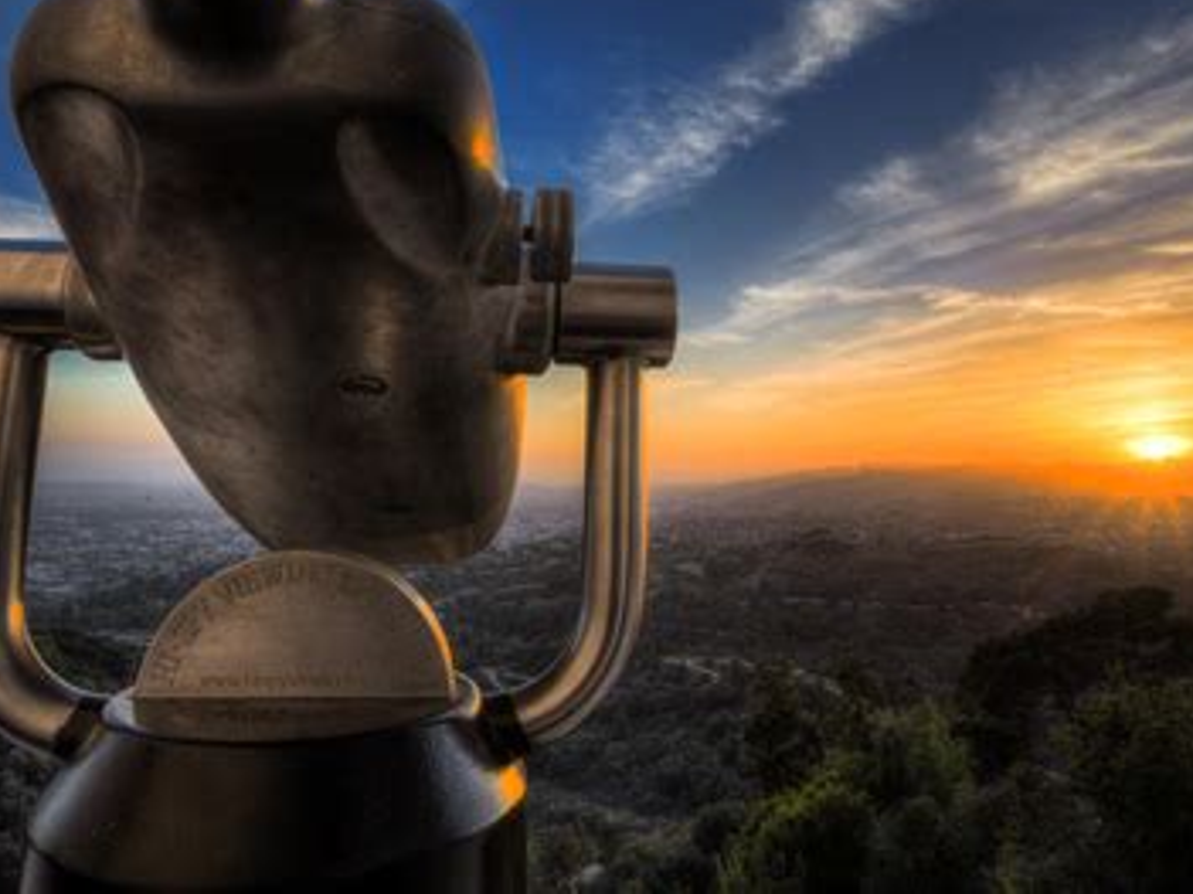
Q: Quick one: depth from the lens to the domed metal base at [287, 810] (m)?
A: Approx. 0.672m
